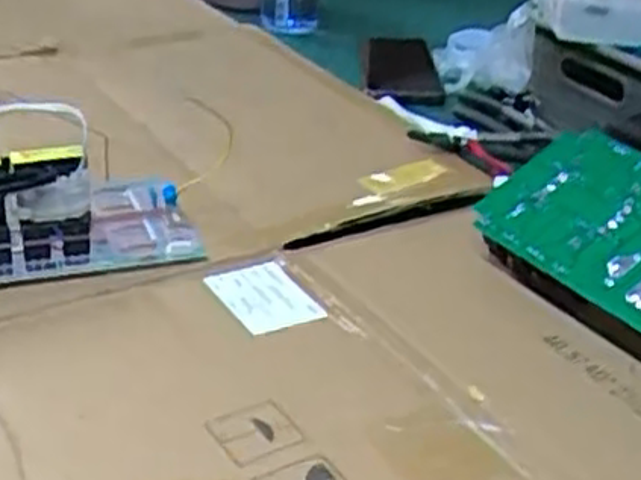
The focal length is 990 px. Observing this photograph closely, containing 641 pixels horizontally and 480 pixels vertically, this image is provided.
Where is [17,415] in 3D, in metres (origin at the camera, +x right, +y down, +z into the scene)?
(-0.148, 0.086, 0.493)

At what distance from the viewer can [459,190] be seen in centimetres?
75.8

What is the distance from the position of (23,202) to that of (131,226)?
71 millimetres

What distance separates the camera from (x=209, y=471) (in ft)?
1.513

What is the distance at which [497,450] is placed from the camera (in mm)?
490

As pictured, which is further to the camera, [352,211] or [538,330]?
[352,211]

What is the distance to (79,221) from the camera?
24.12 inches

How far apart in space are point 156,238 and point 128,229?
1.03 inches

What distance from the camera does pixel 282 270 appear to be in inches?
24.86

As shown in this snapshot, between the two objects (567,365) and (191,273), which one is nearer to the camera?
(567,365)

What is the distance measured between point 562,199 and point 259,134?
29.5 centimetres

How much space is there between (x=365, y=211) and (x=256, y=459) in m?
0.268

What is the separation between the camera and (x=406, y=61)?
123.7 cm

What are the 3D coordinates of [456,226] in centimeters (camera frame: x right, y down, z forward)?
(9.8, -1.0, 71.2)

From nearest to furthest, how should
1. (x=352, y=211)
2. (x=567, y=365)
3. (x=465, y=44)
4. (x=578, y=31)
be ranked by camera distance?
(x=567, y=365) → (x=352, y=211) → (x=578, y=31) → (x=465, y=44)

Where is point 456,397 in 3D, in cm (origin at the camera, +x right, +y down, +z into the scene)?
(7.4, 8.5, 53.6)

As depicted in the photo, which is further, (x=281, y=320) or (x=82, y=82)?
(x=82, y=82)

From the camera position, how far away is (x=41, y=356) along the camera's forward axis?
0.538 m

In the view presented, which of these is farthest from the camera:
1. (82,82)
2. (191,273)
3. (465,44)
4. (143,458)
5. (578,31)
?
(465,44)

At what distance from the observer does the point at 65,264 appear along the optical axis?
60.2 cm

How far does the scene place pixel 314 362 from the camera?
54.7cm

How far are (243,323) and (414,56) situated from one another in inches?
28.73

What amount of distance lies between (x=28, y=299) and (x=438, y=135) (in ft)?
1.261
